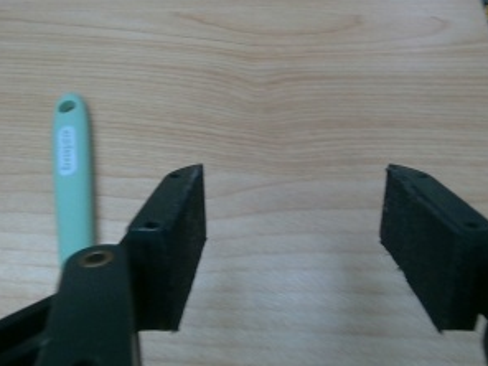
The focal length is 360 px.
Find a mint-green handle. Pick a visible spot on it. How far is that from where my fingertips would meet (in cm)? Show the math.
Where the fingertips would meet: at (293, 188), depth ≈ 11.2 cm
Mint-green handle: at (73, 177), depth ≈ 14.0 cm
Ahead = object depth − fingertip depth = 14.0 − 11.2 = 2.8 cm
Right of the fingertips ≈ -8.4 cm
Down from the fingertips ≈ -0.3 cm
Total distance = √(ahead² + right² + down²) = √(2.8² + (-8.4)² + (-0.3)²) = 8.9 cm
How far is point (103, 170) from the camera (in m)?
0.15
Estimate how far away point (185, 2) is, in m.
0.20
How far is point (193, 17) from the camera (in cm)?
18.9
